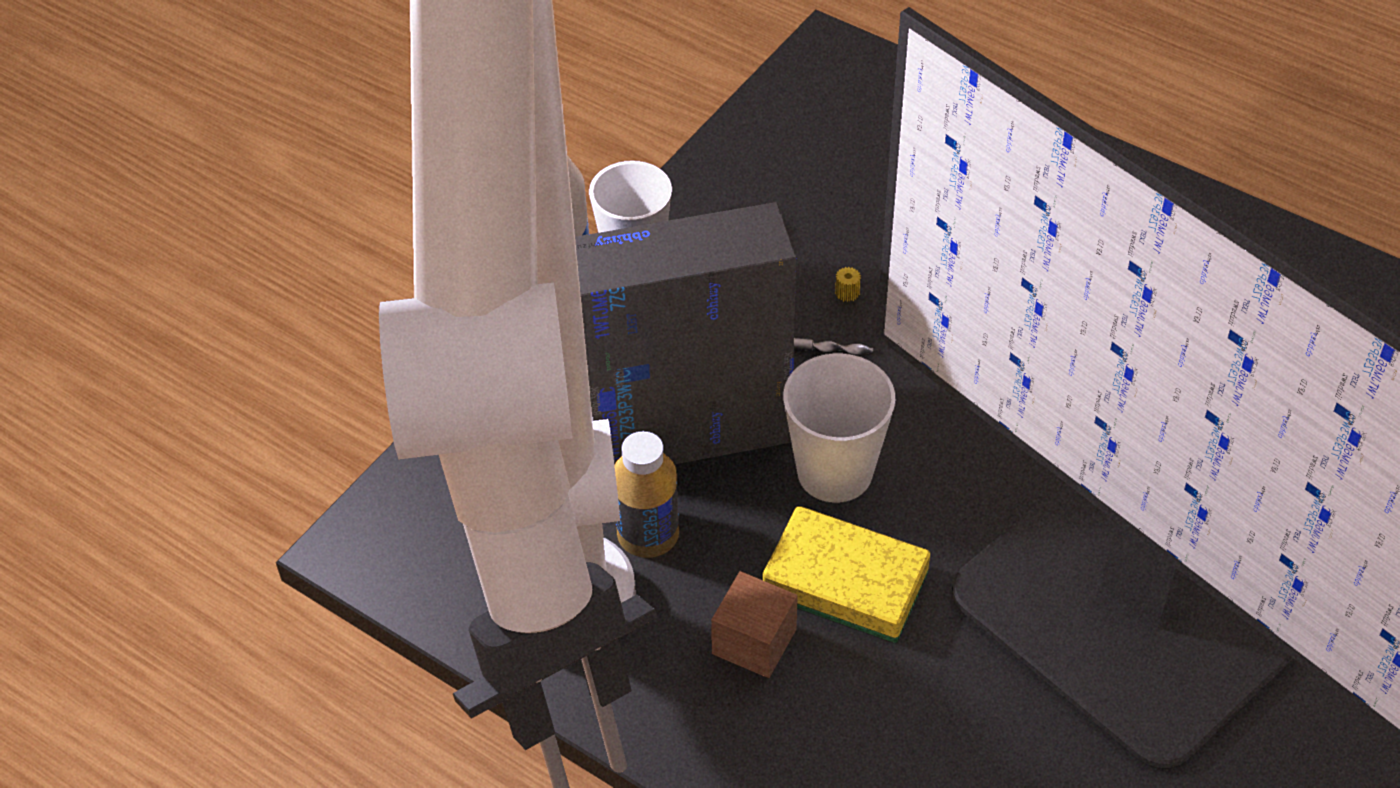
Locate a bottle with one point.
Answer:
(646, 497)

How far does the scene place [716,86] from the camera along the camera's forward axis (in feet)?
9.089

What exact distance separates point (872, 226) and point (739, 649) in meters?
0.464

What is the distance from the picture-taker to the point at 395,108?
2.755 meters

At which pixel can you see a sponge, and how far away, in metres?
(848, 573), 1.504 metres

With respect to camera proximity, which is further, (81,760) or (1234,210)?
(81,760)

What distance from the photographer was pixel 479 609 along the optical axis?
152.4cm

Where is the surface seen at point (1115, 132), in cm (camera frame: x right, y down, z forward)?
(55.9, -35.2, 269.9)

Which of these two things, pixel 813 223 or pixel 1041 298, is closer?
pixel 1041 298

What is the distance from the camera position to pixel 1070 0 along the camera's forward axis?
9.415 ft

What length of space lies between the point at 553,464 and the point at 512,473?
2.3 centimetres

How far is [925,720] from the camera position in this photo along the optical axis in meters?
1.456

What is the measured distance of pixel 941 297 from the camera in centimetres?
144.6

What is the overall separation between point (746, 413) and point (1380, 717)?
0.522 metres

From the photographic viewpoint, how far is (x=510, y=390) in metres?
0.875

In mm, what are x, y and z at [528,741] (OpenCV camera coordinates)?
(-85, 172, 994)

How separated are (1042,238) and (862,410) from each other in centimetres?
30.2

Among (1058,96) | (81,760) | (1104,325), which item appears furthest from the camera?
(1058,96)

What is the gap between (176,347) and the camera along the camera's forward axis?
2490mm
